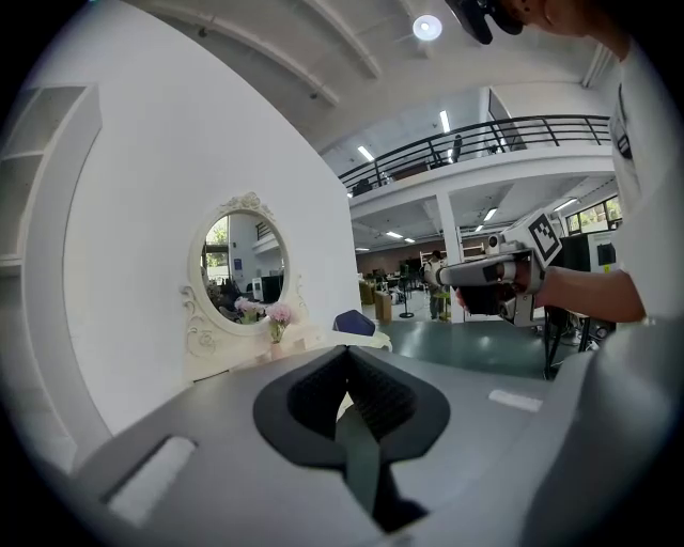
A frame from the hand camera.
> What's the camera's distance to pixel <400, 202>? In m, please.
Roughly 2.92 metres.
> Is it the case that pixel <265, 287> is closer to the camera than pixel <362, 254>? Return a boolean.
True
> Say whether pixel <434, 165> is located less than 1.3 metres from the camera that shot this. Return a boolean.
False
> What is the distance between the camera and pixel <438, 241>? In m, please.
Roughly 5.20 metres.
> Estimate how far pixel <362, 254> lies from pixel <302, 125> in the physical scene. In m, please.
Roughly 4.54 metres.
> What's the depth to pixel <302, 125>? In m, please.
Roughly 3.46 metres.
